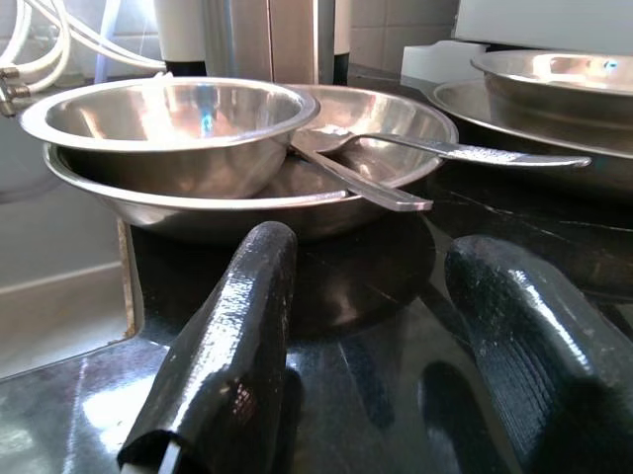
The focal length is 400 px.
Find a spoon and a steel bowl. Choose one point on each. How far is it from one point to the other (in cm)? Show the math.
Spoon: at (328, 138), depth ≈ 23.3 cm
Steel bowl: at (172, 127), depth ≈ 21.0 cm
Difference in the image plane ≈ 8.4 cm
Depth difference = 23.3 - 21.0 = 2.3 cm
Total distance = √(difference in the image plane² + depth difference²) = √(8.4² + 2.3²) = 8.7 cm
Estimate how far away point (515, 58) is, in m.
0.257
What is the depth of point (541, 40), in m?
0.399
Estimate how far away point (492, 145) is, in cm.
20.7
